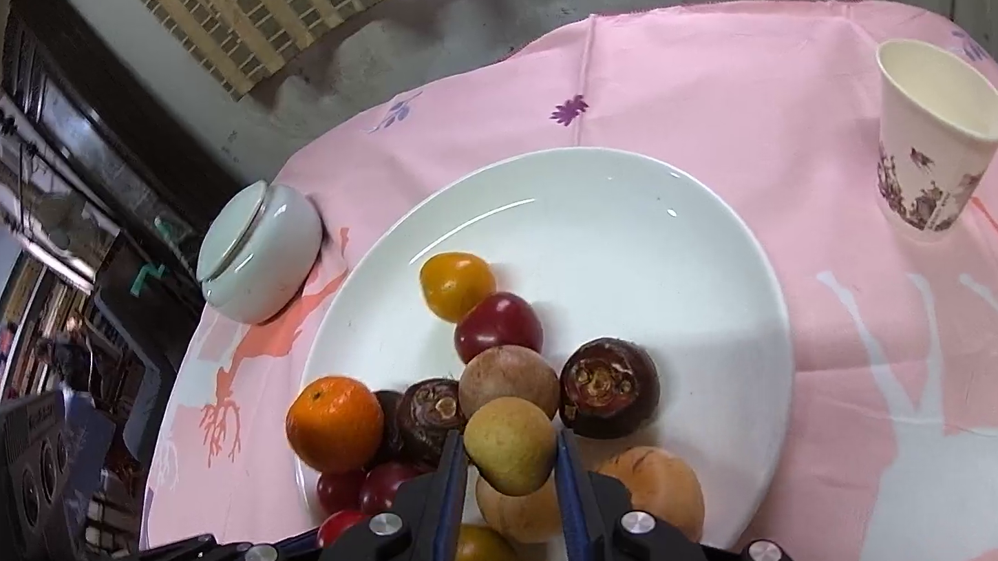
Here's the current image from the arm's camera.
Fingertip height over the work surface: 56 millimeters
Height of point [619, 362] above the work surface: 26 millimeters
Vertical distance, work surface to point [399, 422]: 35 millimeters
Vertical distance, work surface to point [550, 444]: 66 millimeters
